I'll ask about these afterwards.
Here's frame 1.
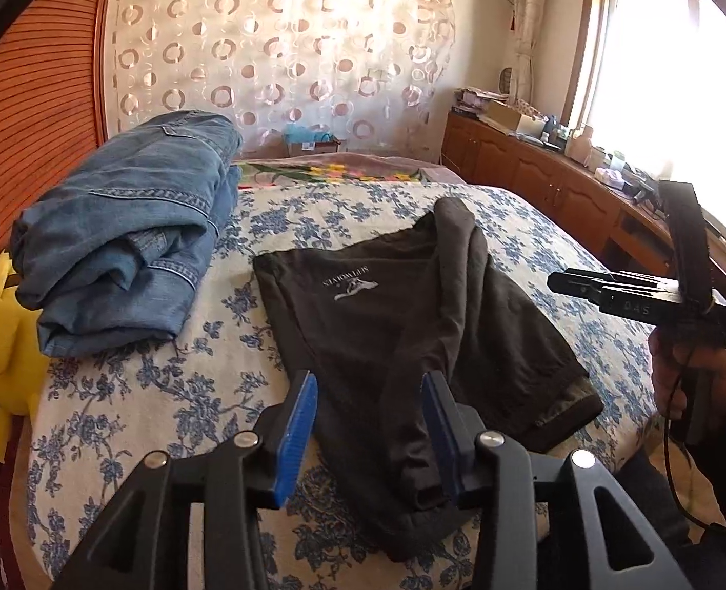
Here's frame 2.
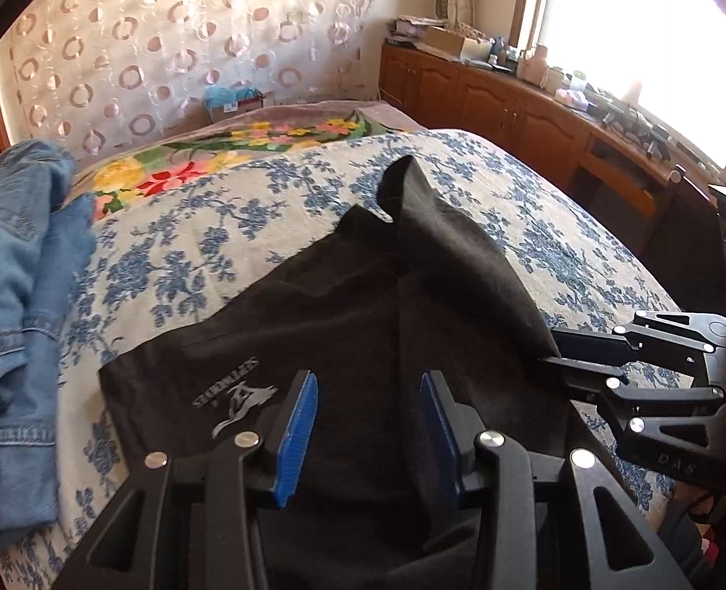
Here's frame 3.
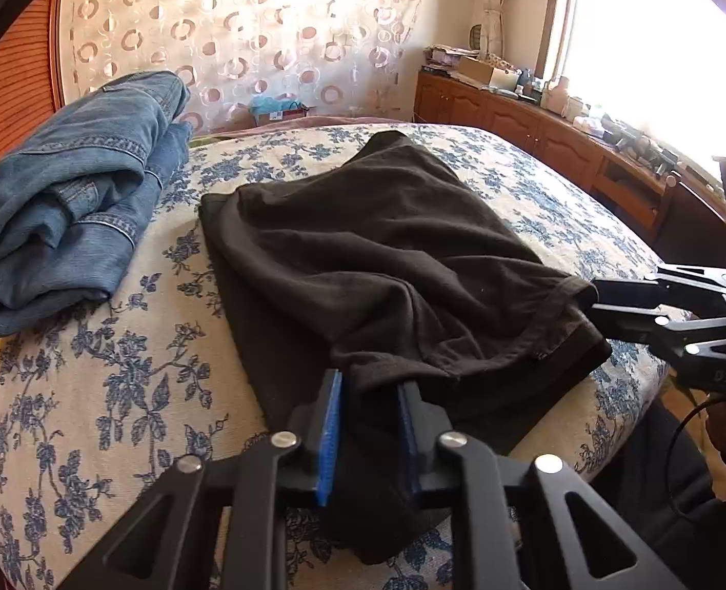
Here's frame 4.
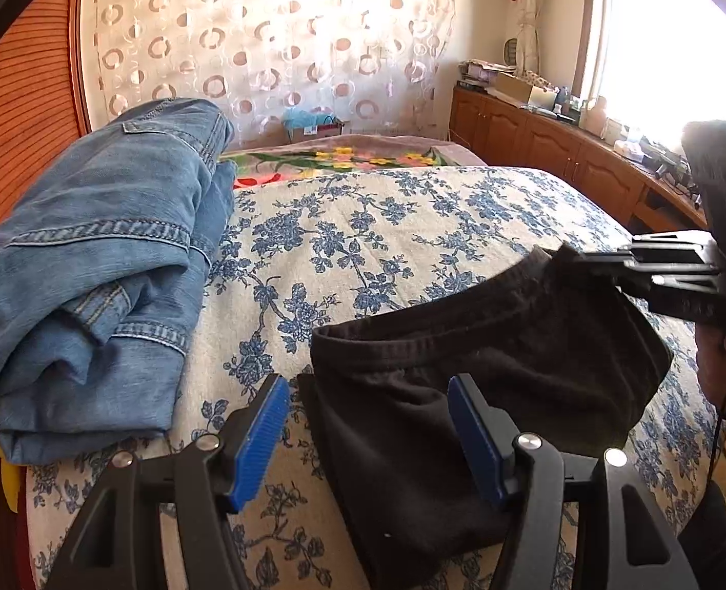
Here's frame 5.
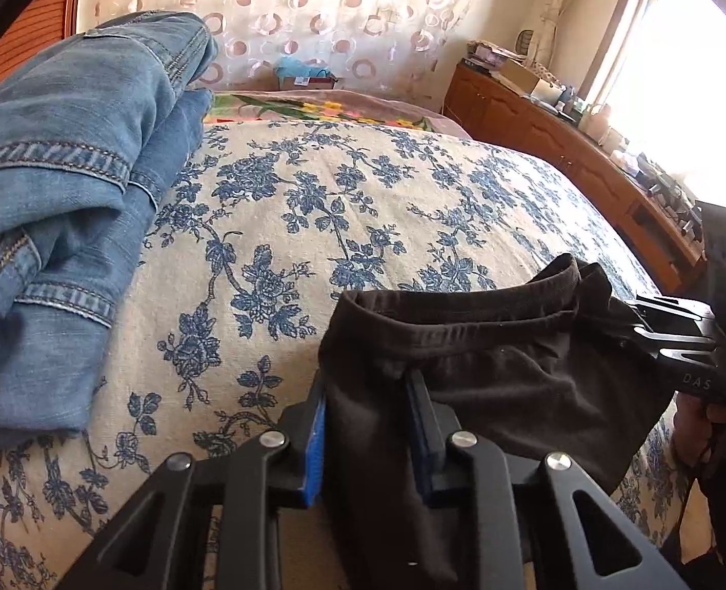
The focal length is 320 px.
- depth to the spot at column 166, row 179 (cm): 14.9
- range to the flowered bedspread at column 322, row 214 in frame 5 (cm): 19.7
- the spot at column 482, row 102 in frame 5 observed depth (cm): 159.2
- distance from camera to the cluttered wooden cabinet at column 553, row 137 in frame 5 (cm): 120.4
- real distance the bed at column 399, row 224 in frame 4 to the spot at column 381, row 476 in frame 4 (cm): 22.2
